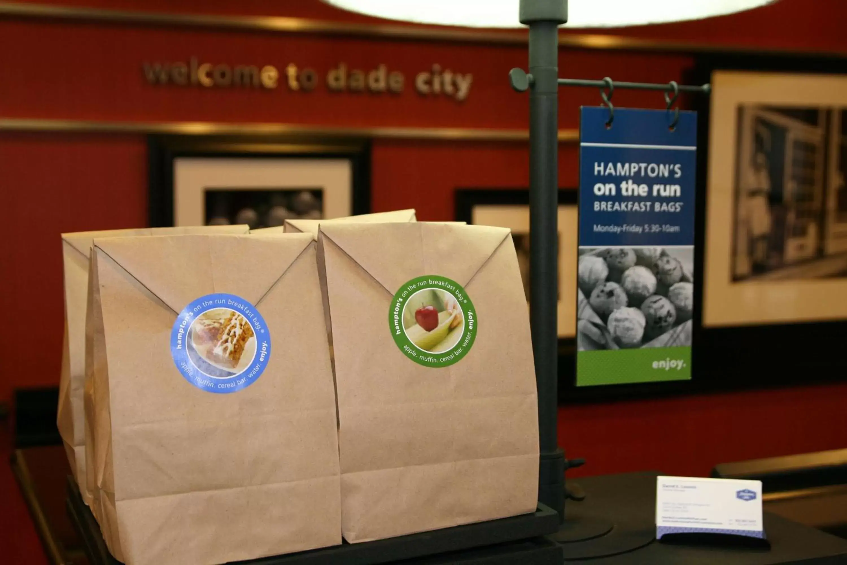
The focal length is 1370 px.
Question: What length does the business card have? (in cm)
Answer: About 10 centimetres.

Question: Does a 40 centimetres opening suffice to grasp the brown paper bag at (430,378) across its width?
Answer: Yes.

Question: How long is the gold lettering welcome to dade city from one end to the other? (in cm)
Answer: About 56 centimetres.

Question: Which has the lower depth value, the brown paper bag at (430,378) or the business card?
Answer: The brown paper bag.

